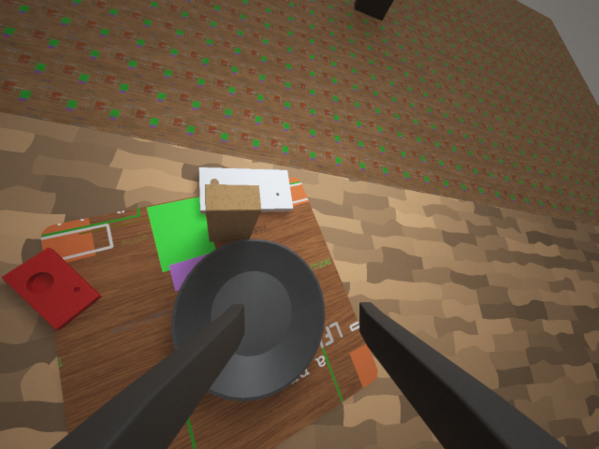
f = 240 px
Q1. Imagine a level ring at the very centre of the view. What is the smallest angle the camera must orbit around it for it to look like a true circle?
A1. about 26 degrees

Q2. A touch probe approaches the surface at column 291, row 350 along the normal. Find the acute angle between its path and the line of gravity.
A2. about 32 degrees

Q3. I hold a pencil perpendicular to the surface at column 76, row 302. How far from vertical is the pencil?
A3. about 0 degrees

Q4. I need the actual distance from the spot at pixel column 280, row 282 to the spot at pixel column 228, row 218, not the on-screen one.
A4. about 120 mm

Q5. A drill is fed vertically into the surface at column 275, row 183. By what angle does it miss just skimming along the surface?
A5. about 90 degrees

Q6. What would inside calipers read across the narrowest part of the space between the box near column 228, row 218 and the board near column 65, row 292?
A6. about 120 mm

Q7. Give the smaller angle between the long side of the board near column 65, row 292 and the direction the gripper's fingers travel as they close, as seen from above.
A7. about 41 degrees

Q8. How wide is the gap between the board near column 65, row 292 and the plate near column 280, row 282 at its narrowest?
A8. about 76 mm

